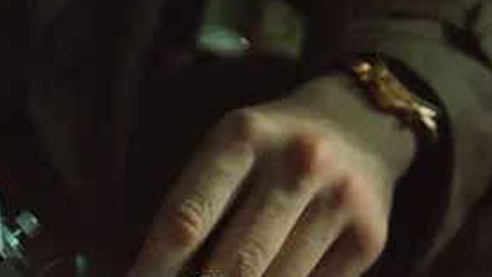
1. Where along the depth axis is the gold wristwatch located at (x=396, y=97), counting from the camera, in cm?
81.7 cm
